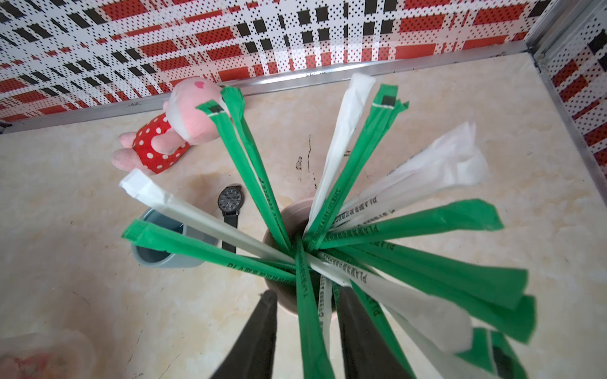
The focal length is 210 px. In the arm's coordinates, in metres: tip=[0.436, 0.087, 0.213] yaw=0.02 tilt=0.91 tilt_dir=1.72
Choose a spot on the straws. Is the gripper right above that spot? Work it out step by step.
Straws: pixel (410, 226)
Going straight down, the gripper lands at: (313, 305)
Gap right in the picture ~ 0.057 m
Gap up in the picture ~ 0.038 m
Picture right, in the arm's axes = (cos(yaw), sin(yaw)) = (cos(0.02), sin(0.02)) = (1.000, 0.020)
Picture up, in the arm's axes = (-sin(yaw), cos(yaw)) = (-0.020, 1.000)
Move = gap right * picture right + gap up * picture up = 0.057 * (1.000, 0.020) + 0.038 * (-0.020, 1.000) = (0.056, 0.039) m
Target = tip + move = (0.436, 0.087) + (0.056, 0.039) = (0.492, 0.126) m
Length of the move = sqrt(0.056**2 + 0.039**2) = 0.068 m
Lined up (within 0.02 m)? 0.068 >= 0.02, so no
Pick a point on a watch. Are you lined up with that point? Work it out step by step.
Watch: pixel (230, 199)
Going straight down, the gripper lands at: (313, 305)
Gap right in the picture ~ -0.152 m
Gap up in the picture ~ 0.129 m
Picture right, in the arm's axes = (cos(yaw), sin(yaw)) = (cos(0.02), sin(0.02)) = (1.000, 0.020)
Picture up, in the arm's axes = (-sin(yaw), cos(yaw)) = (-0.020, 1.000)
Move = gap right * picture right + gap up * picture up = -0.152 * (1.000, 0.020) + 0.129 * (-0.020, 1.000) = (-0.155, 0.126) m
Target = tip + move = (0.436, 0.087) + (-0.155, 0.126) = (0.281, 0.213) m
Length of the move = sqrt((-0.155)**2 + 0.126**2) = 0.200 m
Lined up (within 0.02 m)? 0.200 >= 0.02, so no
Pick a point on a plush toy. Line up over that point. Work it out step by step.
Plush toy: pixel (164, 141)
Going straight down, the gripper lands at: (313, 305)
Gap right in the picture ~ -0.233 m
Gap up in the picture ~ 0.193 m
Picture right, in the arm's axes = (cos(yaw), sin(yaw)) = (cos(0.02), sin(0.02)) = (1.000, 0.020)
Picture up, in the arm's axes = (-sin(yaw), cos(yaw)) = (-0.020, 1.000)
Move = gap right * picture right + gap up * picture up = -0.233 * (1.000, 0.020) + 0.193 * (-0.020, 1.000) = (-0.237, 0.188) m
Target = tip + move = (0.436, 0.087) + (-0.237, 0.188) = (0.199, 0.275) m
Length of the move = sqrt((-0.237)**2 + 0.188**2) = 0.303 m
Lined up before moving (within 0.02 m)? 0.303 >= 0.02, so no
